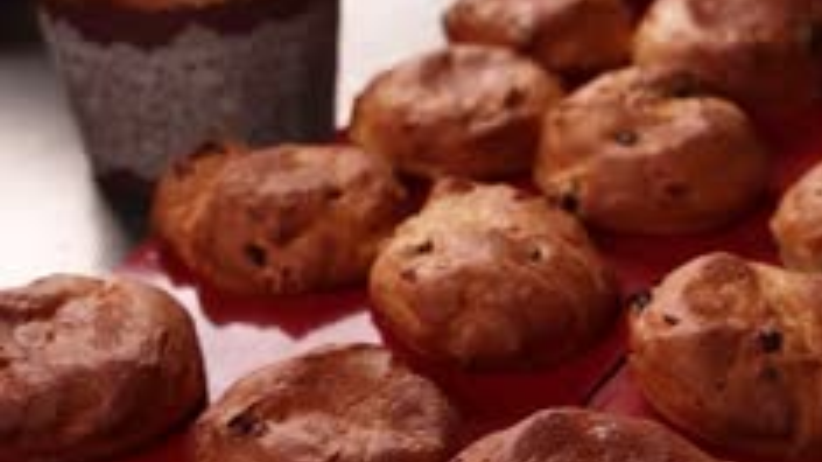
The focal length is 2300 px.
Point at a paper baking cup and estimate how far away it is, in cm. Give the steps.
Position in the image: (194, 78)
Endpoints: (71, 96), (334, 57)
Size in pixels = √((334 − 71)² + (96 − 57)²) = 266 px
Actual size ≈ 7.8 cm
Distance = focal length × actual size ÷ size in pixels = 2300 × 7.8 ÷ 266 = 67.4 cm
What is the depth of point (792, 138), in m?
0.69
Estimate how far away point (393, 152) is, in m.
0.67
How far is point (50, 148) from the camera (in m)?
0.73
